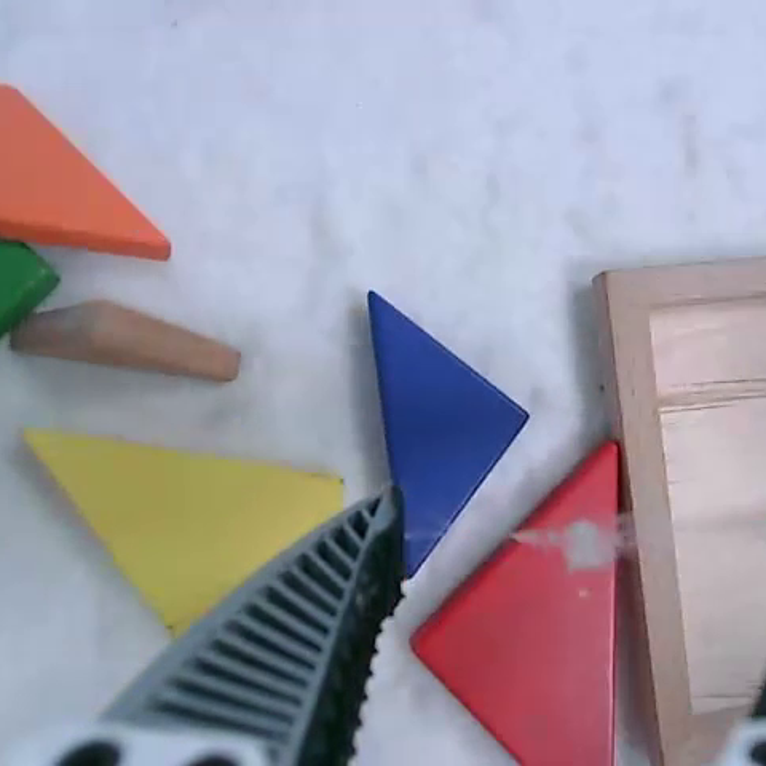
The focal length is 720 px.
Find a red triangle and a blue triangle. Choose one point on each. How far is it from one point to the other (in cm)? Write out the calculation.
Red triangle: at (533, 639), depth ≈ 16.3 cm
Blue triangle: at (439, 418), depth ≈ 16.3 cm
Difference across the image ≈ 5.4 cm
Depth difference = 16.3 - 16.3 = 0.0 cm
Total distance = sqrt(difference across the image^2 + depth difference^2) = sqrt(5.4^2 + 0.0^2) = 5.4 cm
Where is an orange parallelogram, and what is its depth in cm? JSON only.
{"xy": [31, 166], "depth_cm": 15.0}
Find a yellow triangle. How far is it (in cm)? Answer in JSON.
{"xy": [190, 509], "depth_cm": 15.4}
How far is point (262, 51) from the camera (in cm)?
17.0
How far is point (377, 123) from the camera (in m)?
0.173
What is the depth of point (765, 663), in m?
0.176
